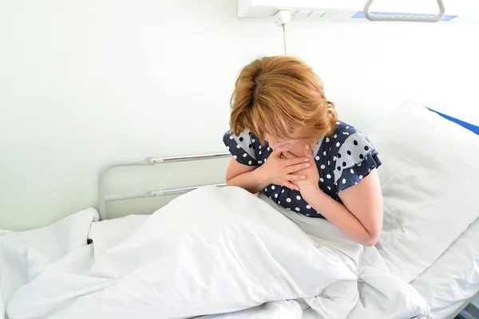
farther item, the woman @ x=302, y=149 vs the metal bed rail @ x=152, y=192: the metal bed rail
